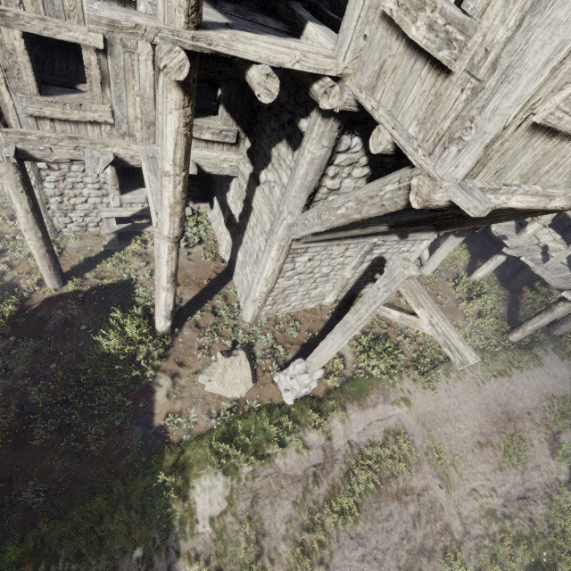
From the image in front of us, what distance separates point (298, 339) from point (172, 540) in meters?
4.97

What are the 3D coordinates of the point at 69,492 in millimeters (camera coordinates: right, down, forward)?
(-4209, 4036, 5555)

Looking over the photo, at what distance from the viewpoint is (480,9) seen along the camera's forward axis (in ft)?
7.89

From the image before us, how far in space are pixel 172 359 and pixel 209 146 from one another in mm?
5219

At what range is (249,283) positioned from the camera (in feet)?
25.2

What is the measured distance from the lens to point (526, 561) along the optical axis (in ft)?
20.2

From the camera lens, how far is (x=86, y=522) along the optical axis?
5.12 metres

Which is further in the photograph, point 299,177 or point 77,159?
point 77,159

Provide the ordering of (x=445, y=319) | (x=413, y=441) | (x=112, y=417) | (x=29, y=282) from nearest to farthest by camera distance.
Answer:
(x=445, y=319) < (x=112, y=417) < (x=413, y=441) < (x=29, y=282)

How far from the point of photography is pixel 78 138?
551 cm

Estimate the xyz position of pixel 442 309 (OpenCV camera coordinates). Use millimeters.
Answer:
(5718, 859, 10367)

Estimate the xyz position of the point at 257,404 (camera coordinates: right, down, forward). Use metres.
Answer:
(-0.68, 2.87, 6.89)

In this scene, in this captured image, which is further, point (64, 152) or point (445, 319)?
point (64, 152)

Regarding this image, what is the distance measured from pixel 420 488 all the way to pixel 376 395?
6.95 ft

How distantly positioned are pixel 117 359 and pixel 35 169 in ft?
18.0

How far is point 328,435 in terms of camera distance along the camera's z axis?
257 inches

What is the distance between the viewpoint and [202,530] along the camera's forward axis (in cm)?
527

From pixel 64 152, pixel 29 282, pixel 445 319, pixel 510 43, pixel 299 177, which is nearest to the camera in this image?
pixel 510 43

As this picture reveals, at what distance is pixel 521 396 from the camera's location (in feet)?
28.2

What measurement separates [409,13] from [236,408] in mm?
7341

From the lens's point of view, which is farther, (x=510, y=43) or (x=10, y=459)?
(x=10, y=459)

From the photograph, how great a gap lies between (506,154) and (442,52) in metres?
1.19

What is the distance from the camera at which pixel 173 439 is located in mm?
6270
